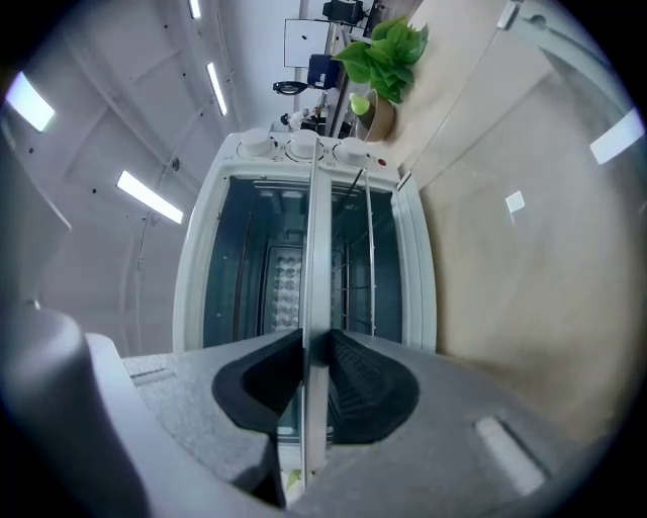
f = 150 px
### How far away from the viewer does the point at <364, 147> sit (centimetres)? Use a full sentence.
The estimated depth of the point at <364, 147> from the camera is 16.8 centimetres.

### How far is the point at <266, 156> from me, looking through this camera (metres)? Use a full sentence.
The z-distance from the camera to the point at <266, 156> is 0.158 metres.

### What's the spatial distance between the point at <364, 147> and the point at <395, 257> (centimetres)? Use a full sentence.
The actual distance between the point at <364, 147> and the point at <395, 257> is close to 14.7 centimetres.

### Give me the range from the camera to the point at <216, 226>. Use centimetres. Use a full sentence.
From the viewpoint of this photo, the point at <216, 226> is 14.6 centimetres away.

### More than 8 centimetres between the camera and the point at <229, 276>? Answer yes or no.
yes

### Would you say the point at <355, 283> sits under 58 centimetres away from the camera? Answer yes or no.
yes

